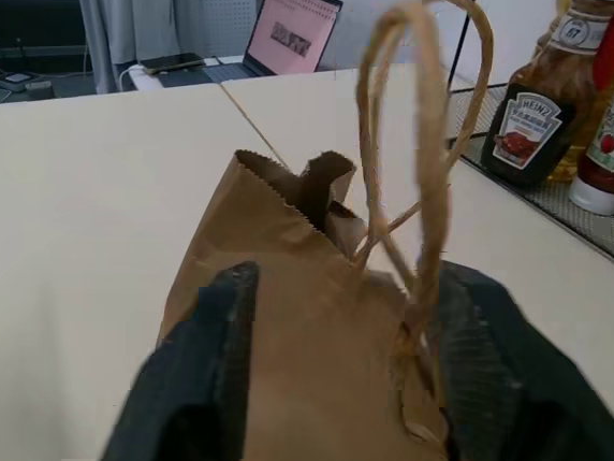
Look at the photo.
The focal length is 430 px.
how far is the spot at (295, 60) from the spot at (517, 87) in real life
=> 25.7 inches
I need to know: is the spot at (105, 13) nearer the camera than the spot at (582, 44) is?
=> no
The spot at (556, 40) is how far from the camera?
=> 15.6 inches
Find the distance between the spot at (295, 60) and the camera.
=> 38.6 inches
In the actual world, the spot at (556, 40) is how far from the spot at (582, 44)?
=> 0.9 inches
